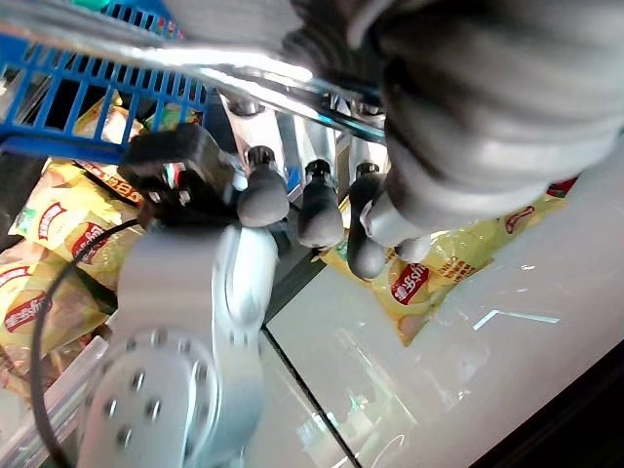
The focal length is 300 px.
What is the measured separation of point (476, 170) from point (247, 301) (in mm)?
134

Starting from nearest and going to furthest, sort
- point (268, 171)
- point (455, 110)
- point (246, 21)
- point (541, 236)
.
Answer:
point (455, 110)
point (246, 21)
point (268, 171)
point (541, 236)

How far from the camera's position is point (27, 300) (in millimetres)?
597

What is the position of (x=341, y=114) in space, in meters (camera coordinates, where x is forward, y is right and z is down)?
(0.109, 0.008, -0.049)

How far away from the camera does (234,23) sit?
76 mm

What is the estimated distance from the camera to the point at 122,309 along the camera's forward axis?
6.02 inches

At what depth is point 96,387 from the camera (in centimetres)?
13.7

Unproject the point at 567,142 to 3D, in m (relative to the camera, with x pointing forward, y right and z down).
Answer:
(0.054, 0.044, -0.019)

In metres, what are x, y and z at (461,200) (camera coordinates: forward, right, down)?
(0.069, 0.033, -0.012)

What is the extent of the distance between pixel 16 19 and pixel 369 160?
0.389 feet

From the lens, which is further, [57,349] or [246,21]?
[57,349]

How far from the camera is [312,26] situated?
0.225 ft

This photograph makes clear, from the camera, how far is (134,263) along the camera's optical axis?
159 millimetres

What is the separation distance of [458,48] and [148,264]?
0.523 feet

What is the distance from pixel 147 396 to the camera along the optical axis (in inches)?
5.18

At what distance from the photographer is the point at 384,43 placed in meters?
0.058

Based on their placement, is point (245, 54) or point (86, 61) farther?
point (86, 61)

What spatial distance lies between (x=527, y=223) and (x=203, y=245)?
0.482 m

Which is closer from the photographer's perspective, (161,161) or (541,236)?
(161,161)

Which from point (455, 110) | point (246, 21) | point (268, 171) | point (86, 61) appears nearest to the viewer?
point (455, 110)

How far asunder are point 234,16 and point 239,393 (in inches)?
5.85

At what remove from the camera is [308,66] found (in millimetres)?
81

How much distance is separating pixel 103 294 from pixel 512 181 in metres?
0.778
